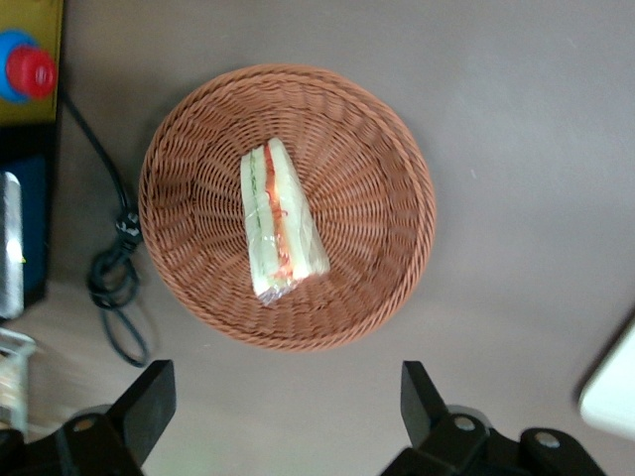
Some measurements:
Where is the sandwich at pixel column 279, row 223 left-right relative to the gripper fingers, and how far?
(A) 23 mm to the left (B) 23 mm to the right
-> (A) 23 mm to the left
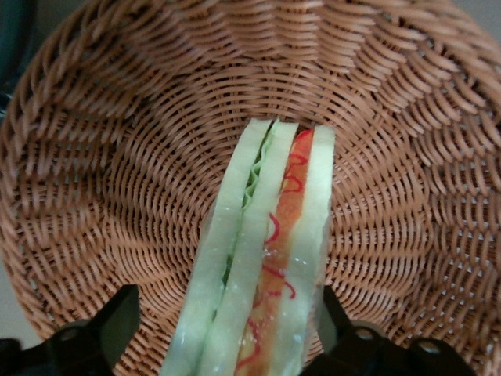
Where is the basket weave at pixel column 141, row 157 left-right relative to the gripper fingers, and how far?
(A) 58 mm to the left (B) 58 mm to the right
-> (A) 58 mm to the left
